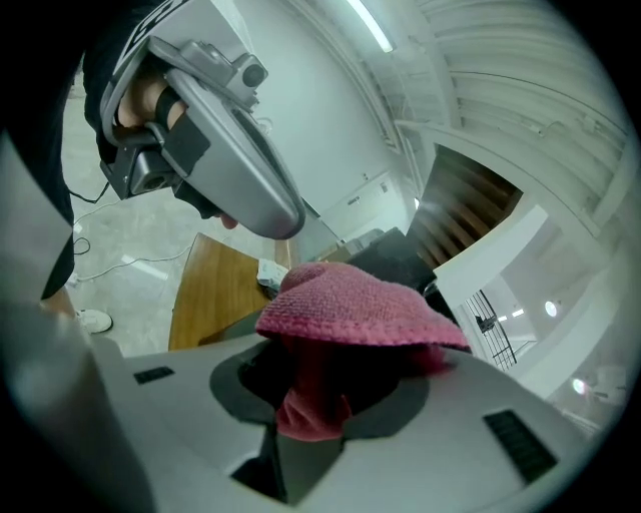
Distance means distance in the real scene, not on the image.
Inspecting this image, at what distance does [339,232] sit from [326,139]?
98.36 inches

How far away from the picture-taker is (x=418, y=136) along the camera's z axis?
1811 mm

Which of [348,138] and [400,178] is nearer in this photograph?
[348,138]

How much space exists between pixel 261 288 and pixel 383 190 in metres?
3.919

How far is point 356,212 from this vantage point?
3.943 metres

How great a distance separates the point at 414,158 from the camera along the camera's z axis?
2209 mm

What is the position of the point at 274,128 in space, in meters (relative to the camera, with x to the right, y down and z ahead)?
(-0.771, -2.200, 2.146)

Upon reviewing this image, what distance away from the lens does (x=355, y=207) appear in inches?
150.00

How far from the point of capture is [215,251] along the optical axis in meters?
0.501

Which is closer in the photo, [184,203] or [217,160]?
[217,160]

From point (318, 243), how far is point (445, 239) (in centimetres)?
219.8

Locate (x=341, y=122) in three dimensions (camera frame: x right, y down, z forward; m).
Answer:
(0.405, -2.427, 2.256)

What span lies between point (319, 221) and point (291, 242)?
1917 mm

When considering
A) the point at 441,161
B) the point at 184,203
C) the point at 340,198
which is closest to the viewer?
the point at 184,203

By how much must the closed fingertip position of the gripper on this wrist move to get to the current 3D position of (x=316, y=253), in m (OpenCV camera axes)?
(-0.028, -0.060, 2.478)

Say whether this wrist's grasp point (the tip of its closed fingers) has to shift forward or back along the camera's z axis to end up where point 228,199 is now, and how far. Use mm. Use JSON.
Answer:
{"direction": "back", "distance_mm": 37}

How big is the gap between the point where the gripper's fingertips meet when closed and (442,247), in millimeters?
2807

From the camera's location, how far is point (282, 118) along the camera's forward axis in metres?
2.046

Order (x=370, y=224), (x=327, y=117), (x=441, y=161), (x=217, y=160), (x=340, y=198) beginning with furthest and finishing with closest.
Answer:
(x=370, y=224)
(x=340, y=198)
(x=327, y=117)
(x=441, y=161)
(x=217, y=160)

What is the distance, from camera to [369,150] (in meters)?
2.735

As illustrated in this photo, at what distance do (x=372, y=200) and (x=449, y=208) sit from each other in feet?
7.078

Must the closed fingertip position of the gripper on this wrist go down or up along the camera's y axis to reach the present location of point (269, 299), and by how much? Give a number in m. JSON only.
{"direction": "down", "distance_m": 0.136}

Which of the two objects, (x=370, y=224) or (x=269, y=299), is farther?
(x=370, y=224)

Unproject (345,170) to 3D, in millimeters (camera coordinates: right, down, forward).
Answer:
(564, -1815, 3017)

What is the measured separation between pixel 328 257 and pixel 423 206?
6.179ft

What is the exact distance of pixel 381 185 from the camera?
3.421 metres

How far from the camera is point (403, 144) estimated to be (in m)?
2.145
